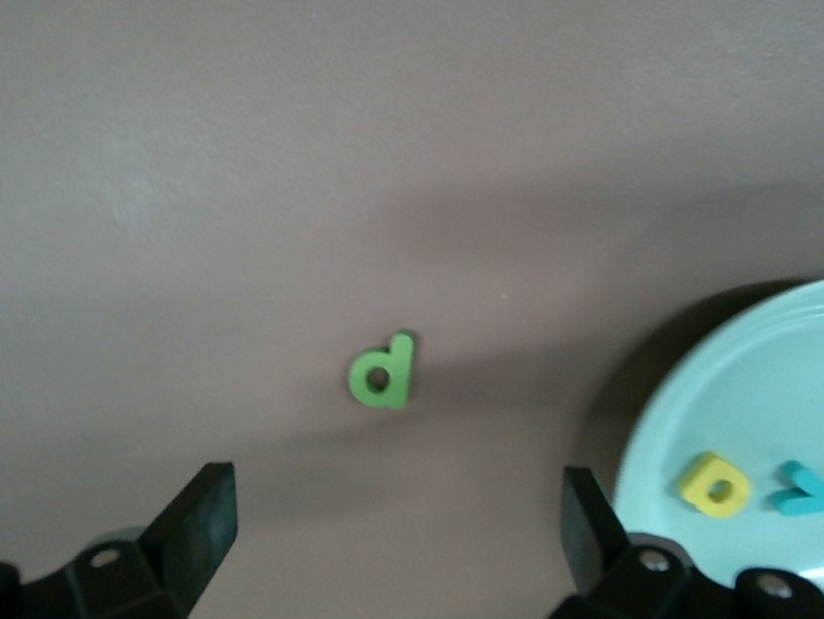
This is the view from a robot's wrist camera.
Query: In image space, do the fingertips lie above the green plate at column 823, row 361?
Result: no
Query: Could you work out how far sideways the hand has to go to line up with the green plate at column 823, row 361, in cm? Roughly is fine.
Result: right by 17 cm
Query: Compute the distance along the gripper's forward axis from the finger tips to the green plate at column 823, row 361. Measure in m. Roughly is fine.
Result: 0.07 m
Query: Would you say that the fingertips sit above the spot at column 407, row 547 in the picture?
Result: yes
